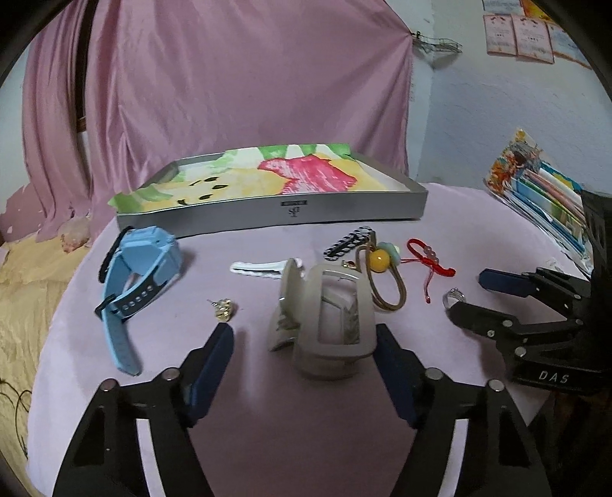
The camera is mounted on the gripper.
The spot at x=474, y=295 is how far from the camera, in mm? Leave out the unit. 165
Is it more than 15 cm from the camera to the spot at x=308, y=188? Yes.
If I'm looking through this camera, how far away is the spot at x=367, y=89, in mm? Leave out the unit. 858
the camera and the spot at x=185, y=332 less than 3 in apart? No.
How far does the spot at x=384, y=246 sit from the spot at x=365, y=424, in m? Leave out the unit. 0.133
